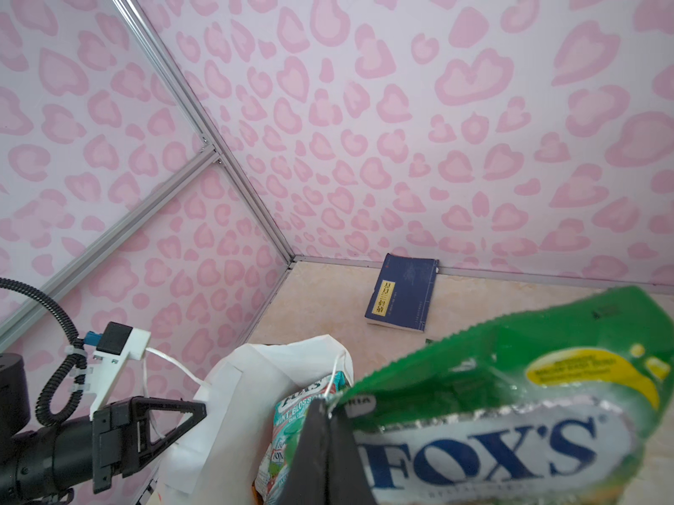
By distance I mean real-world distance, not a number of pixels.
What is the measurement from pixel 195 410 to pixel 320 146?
1.673 ft

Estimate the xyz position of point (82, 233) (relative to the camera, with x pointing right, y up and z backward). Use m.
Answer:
(-0.504, 0.035, -0.536)

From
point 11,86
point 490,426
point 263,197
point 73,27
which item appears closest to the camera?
point 490,426

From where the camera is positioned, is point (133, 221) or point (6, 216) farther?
point (133, 221)

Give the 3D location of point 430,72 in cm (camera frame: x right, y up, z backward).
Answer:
(14.3, 25.9, -44.3)

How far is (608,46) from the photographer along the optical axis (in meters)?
0.35

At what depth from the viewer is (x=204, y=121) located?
0.69 metres

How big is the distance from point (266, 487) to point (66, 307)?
493mm

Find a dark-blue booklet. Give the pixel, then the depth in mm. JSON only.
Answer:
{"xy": [404, 295], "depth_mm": 655}

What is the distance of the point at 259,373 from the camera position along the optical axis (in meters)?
0.40

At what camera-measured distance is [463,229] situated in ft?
2.00

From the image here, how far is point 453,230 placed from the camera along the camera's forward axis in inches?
24.50

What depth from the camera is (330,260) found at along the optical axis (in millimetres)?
872

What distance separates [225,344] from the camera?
2.667ft

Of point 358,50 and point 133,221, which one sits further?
point 133,221

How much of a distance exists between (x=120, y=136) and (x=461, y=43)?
25.90 inches

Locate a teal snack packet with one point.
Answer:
(298, 406)

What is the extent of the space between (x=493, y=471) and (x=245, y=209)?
845 mm

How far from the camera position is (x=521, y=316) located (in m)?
0.09
